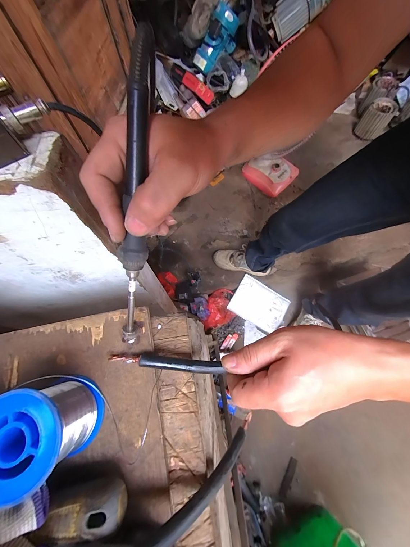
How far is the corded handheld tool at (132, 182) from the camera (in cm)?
16.0
